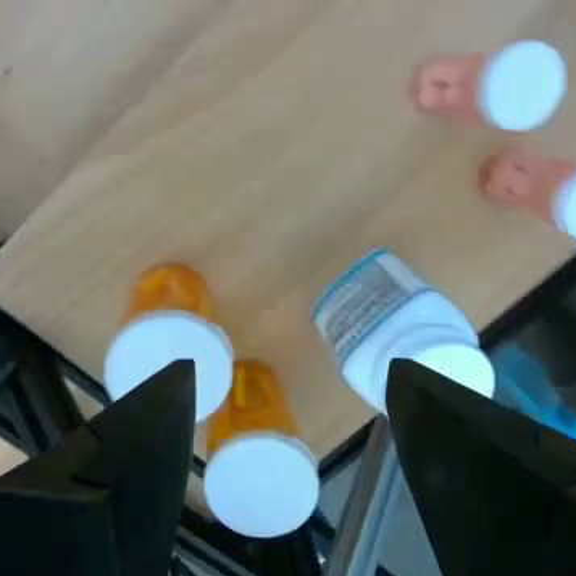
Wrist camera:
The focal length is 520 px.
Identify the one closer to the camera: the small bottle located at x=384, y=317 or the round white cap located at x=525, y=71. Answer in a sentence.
That would be the round white cap.

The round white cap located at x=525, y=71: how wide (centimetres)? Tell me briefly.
Approximately 2.7 cm.

